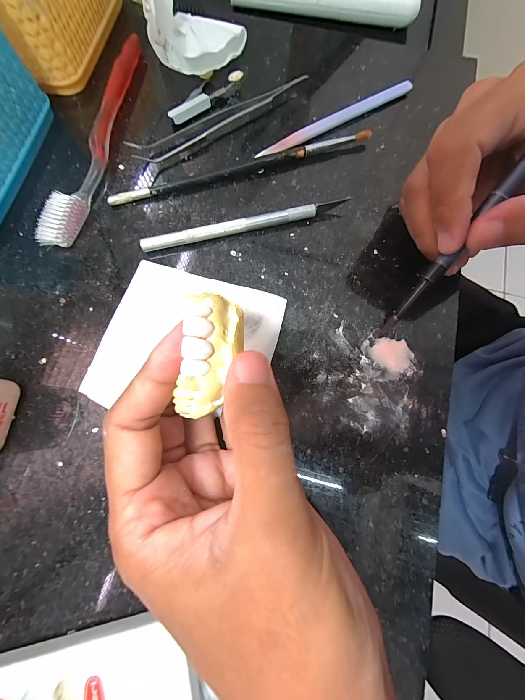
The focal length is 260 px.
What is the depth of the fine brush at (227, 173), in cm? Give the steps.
Opposite edges: (109, 203), (372, 135)
True size across the view ≈ 19.0 cm
Apparent size = √((372 - 109)² + (203 - 135)²) = 272 px
Depth = focal length · true size / apparent size = 260 · 19.0 / 272 = 18.2 cm
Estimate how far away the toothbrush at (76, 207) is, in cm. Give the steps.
Opposite edges: (140, 42), (39, 245)
True size across the view ≈ 15.9 cm
Apparent size = √((140 - 39)² + (245 - 42)²) = 227 px
Depth = focal length · true size / apparent size = 260 · 15.9 / 227 = 18.2 cm
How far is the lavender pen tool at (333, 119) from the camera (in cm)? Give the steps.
Opposite edges: (254, 158), (411, 84)
True size across the view ≈ 12.9 cm
Apparent size = √((411 - 254)² + (158 - 84)²) = 174 px
Depth = focal length · true size / apparent size = 260 · 12.9 / 174 = 19.3 cm
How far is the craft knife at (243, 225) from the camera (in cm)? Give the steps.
Opposite edges: (140, 246), (344, 202)
True size across the view ≈ 13.6 cm
Apparent size = √((344 - 140)² + (246 - 202)²) = 209 px
Depth = focal length · true size / apparent size = 260 · 13.6 / 209 = 16.9 cm
